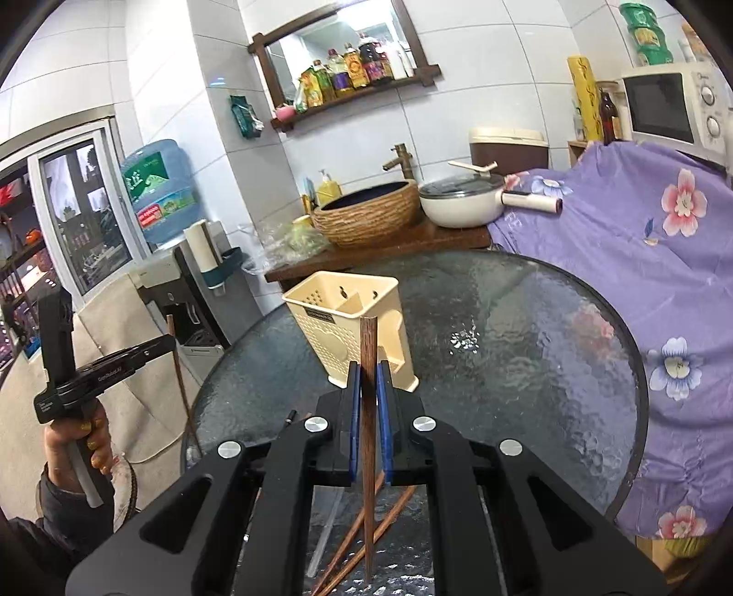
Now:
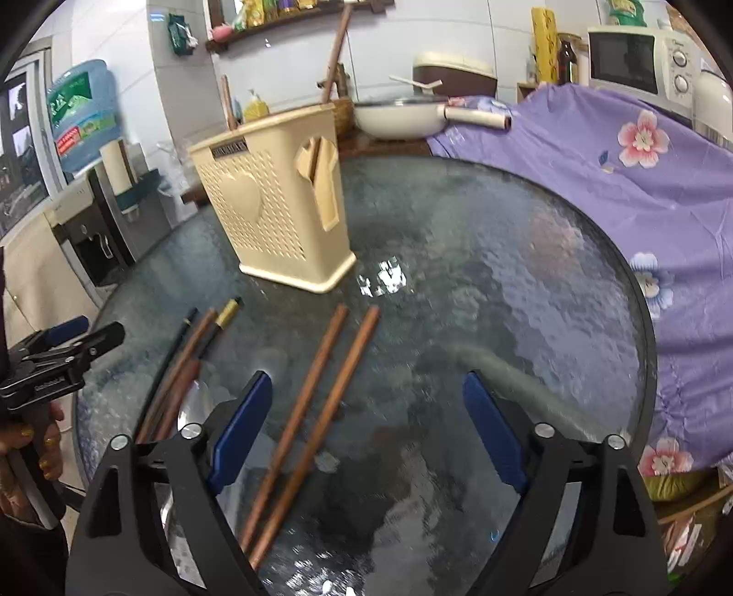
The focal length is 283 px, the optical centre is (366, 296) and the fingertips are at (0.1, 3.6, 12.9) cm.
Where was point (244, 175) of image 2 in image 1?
[333, 335]
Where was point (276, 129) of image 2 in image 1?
[357, 323]
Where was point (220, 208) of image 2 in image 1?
[314, 343]
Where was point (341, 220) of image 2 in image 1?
[407, 361]
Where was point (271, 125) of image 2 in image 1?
[353, 318]
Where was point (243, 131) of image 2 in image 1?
[331, 312]
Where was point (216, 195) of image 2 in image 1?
[310, 334]
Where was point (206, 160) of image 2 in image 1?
[301, 313]
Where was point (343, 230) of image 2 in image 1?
[409, 366]
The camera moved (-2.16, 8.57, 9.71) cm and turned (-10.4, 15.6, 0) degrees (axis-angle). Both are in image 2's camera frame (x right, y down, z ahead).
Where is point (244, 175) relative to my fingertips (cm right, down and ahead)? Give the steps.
In image 1: (333, 335)
Lens distortion: too large to triangulate
Depth: about 19.9 cm
Right of the camera: about -9.8 cm
Down from the camera: about -9.8 cm
From the fingertips = (right, down, depth) - fingertips = (-9.8, -9.8, 19.9) - (0.1, 3.6, 12.9) = (-9.9, -13.4, 7.0) cm
Would closing now pinch that exact spot? no
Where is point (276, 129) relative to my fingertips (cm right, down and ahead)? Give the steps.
In image 1: (357, 323)
Lens distortion: too large to triangulate
Depth: about 15.7 cm
Right of the camera: about -5.9 cm
Down from the camera: about -11.0 cm
From the fingertips = (right, down, depth) - fingertips = (-5.9, -11.0, 15.7) - (0.1, 3.6, 12.9) = (-6.0, -14.6, 2.8) cm
Would closing now pinch that exact spot? no
